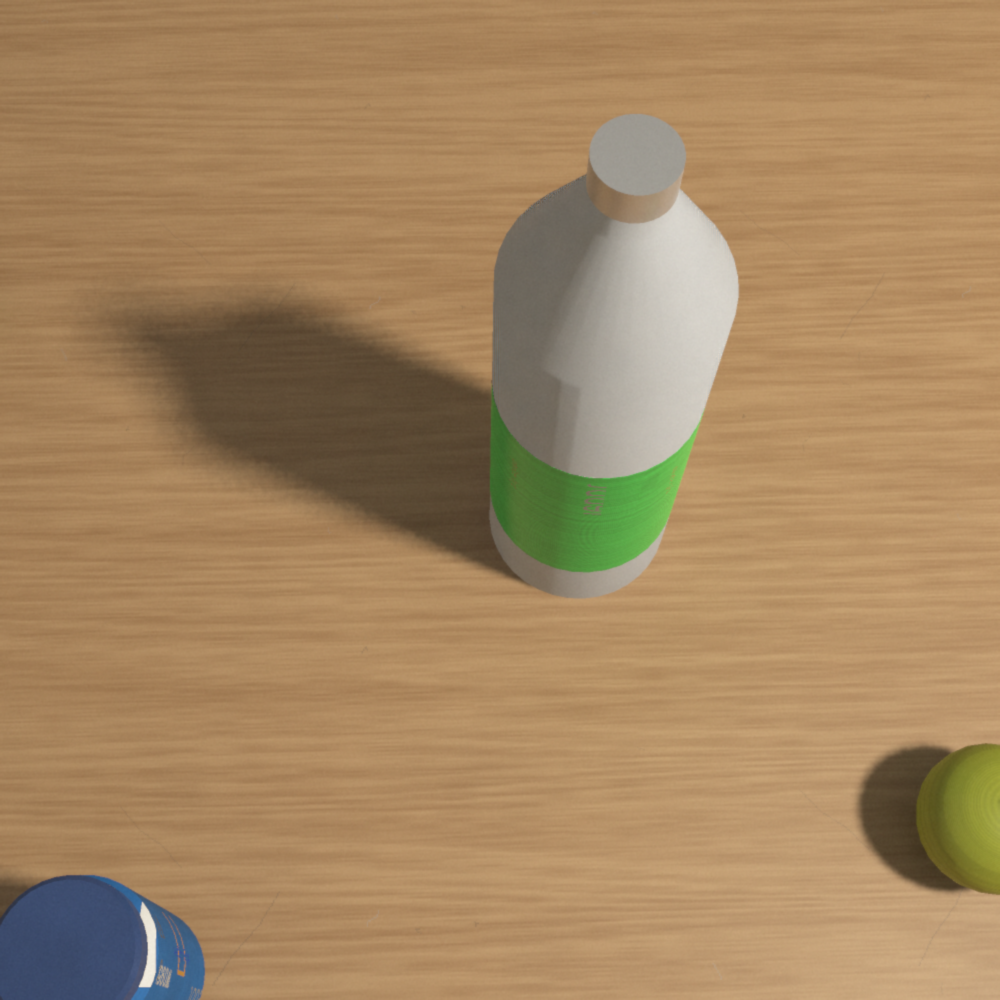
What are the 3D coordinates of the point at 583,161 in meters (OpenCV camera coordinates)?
(0.046, -0.188, 0.828)

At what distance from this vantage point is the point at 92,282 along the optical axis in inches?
31.34

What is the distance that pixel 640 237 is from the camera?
1.565 feet

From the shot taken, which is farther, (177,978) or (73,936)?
(177,978)

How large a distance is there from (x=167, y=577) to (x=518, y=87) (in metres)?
0.342

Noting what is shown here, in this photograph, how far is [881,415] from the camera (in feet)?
2.536

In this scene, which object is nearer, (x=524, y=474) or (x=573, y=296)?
(x=573, y=296)

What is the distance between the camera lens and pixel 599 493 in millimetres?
605

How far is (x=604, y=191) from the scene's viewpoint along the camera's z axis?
1.512ft

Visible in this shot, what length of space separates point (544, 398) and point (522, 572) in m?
0.201

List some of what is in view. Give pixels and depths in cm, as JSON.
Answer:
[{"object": "bottle", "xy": [603, 362], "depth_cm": 51.0}]

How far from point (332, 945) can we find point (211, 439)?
0.259 metres

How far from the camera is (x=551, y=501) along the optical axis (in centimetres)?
62.4

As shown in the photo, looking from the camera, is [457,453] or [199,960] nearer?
[199,960]

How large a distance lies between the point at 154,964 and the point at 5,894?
0.149m

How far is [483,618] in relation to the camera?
2.394 feet

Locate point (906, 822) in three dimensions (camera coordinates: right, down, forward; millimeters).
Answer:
(190, 151, 696)

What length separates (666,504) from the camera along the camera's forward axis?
2.166ft
